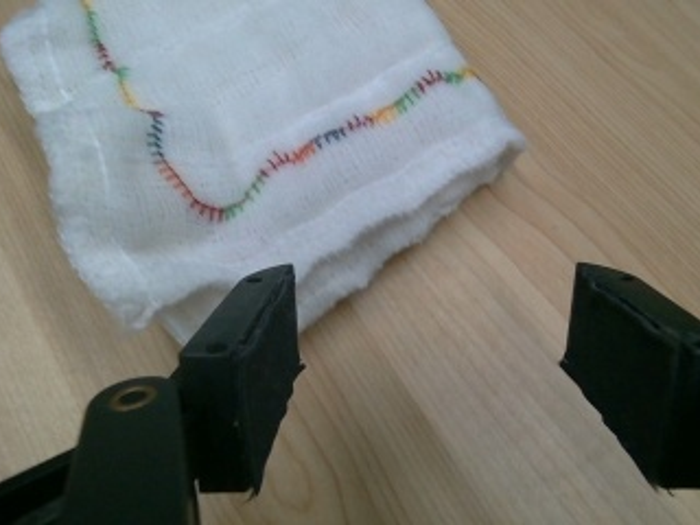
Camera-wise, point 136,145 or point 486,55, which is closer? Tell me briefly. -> Point 136,145 is the nearer one.
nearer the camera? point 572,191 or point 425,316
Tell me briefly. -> Closer: point 425,316
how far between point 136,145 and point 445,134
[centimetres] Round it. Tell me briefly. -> Looks like 9 centimetres.
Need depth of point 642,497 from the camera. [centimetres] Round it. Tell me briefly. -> About 13 centimetres.
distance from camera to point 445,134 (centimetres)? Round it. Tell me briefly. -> Point 445,134 sits about 15 centimetres away.
